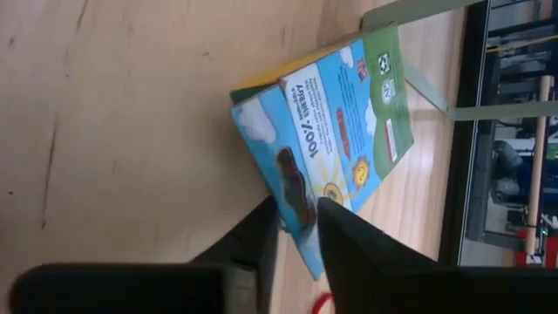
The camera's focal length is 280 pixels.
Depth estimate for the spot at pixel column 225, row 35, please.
0.107 m
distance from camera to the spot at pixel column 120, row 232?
0.085 m
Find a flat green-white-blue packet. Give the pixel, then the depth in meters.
column 340, row 114, 0.111 m
